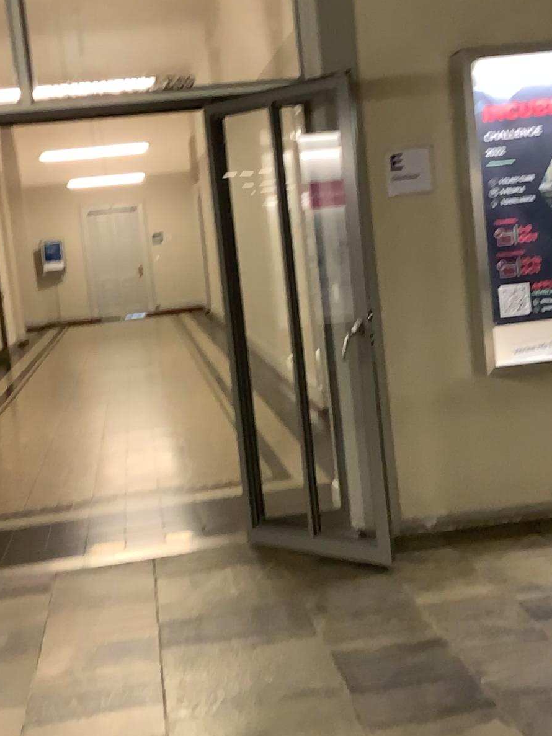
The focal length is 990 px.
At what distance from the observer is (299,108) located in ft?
14.0

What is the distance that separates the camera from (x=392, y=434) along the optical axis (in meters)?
4.70

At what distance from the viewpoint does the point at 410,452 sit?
473 centimetres

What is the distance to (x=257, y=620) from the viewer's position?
12.8 ft

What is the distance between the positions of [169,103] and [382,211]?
1114 millimetres

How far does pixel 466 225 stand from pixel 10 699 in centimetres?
275

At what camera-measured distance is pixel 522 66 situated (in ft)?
14.8

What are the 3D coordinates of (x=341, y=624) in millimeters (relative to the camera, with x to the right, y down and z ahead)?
(244, 965, 3784)

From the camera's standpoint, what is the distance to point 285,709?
124 inches

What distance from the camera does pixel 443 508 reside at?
480cm

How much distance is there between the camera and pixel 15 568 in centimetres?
471

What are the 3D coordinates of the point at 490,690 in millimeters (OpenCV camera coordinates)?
(669, 1007, 3167)

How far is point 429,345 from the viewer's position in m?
4.66

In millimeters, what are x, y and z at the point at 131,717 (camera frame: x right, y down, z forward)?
(-458, 1110, 3198)
